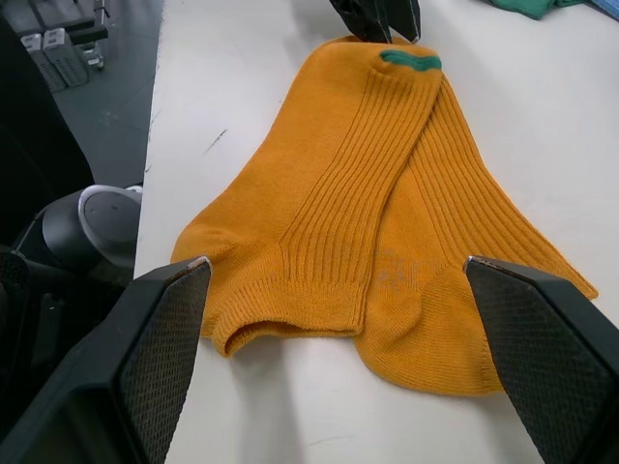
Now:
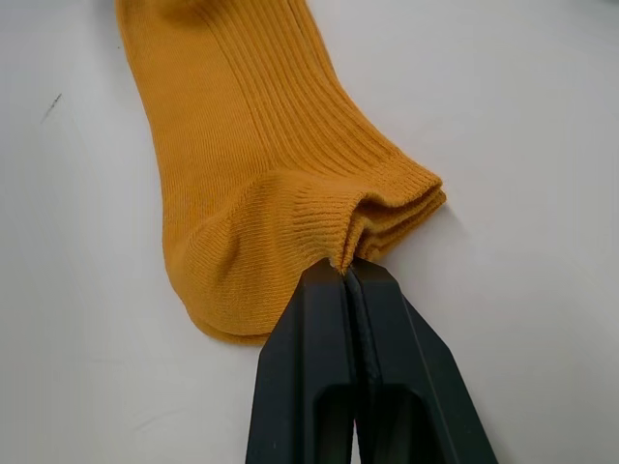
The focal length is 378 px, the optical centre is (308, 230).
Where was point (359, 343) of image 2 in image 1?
on the gripper
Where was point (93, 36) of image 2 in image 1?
[259, 85]
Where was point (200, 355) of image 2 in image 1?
[372, 386]
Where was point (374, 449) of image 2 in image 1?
on the gripper
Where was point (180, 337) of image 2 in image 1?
[352, 367]
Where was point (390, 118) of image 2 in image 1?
[540, 213]
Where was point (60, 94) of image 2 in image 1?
[227, 128]
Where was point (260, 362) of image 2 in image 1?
on the gripper
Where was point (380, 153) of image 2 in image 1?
[543, 242]
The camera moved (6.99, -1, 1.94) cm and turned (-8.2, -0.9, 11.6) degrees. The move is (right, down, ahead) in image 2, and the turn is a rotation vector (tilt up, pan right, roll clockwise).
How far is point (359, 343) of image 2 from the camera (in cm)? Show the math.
In image 1: it moves with the camera, so can't triangulate
Depth by eye ≈ 6.6 cm
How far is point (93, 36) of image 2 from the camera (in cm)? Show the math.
In image 1: (259, 85)
Lens distortion: small
With the camera's turn undone = (259, 85) rotated by (8.2, 0.9, -11.6) degrees = (226, 33)
Parallax in x = 226 − 93 = 133 px
Pixels from centre = 226 − 308 = -82 px
Depth = (focal length × move right − pixels from centre × move ahead) / parallax = (378 × 6.99 − (-82) × 1.94) / 133 = (2642.22 − (-159.08)) / 133 = 2801.3 / 133 = 21.1 cm
